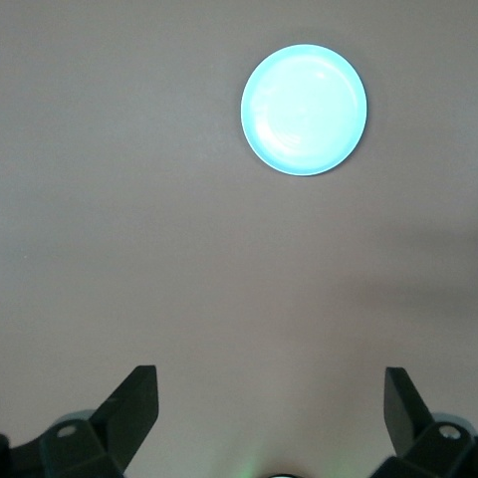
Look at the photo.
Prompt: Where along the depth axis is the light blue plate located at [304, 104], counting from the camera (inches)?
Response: 22.6 in

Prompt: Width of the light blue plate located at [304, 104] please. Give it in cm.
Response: 18.4 cm

